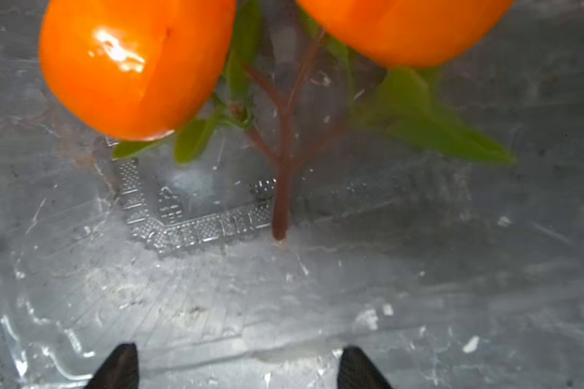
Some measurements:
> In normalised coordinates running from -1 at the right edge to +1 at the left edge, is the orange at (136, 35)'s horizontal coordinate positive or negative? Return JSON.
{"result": "positive"}
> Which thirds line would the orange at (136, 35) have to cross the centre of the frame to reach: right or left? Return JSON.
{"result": "right"}
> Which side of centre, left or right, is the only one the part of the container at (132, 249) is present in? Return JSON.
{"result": "left"}
